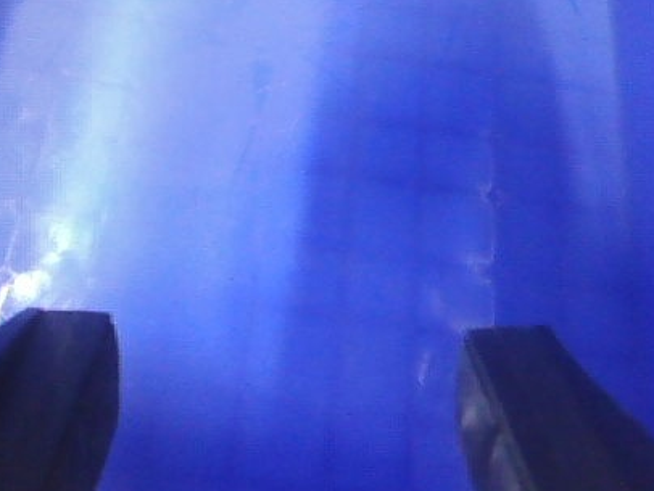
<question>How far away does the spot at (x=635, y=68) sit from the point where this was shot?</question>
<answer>360 mm</answer>
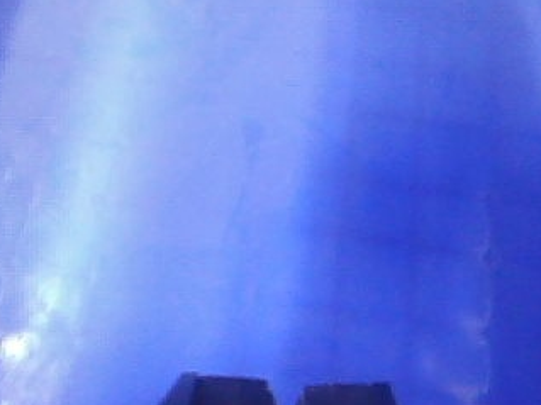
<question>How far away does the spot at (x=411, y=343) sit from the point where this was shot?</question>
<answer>325 mm</answer>
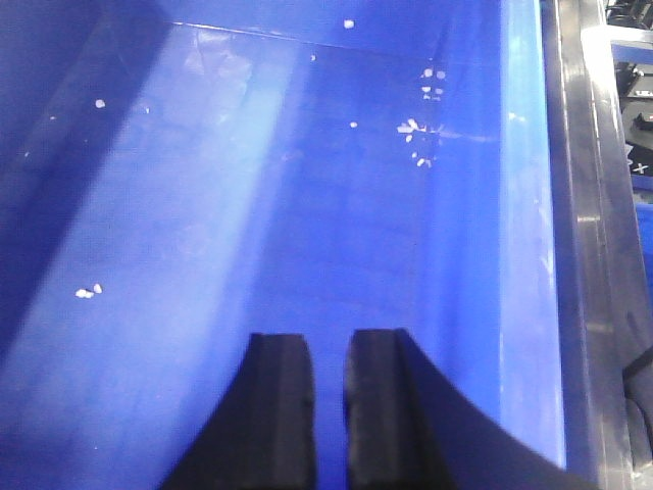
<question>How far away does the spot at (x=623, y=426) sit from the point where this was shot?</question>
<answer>282 mm</answer>
